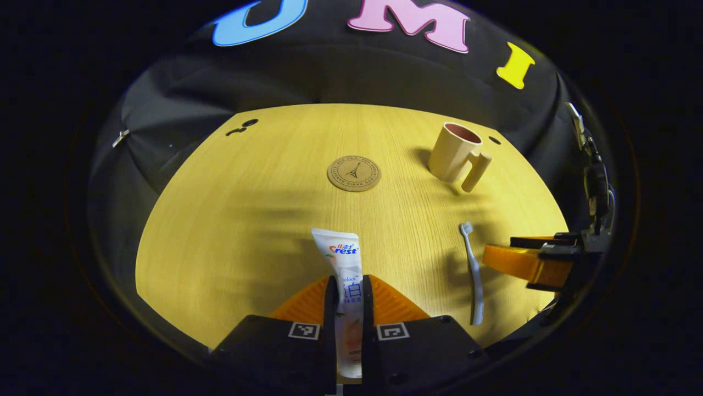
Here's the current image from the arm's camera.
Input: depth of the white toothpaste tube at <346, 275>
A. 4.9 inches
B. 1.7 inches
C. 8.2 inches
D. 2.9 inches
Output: A
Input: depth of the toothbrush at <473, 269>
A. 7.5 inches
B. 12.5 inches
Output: A
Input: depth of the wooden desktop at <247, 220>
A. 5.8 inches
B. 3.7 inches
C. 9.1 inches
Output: C
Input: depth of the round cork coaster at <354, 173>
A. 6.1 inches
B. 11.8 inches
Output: B
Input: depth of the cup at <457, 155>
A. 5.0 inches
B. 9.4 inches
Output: B
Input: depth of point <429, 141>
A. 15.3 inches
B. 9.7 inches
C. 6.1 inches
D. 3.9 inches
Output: A
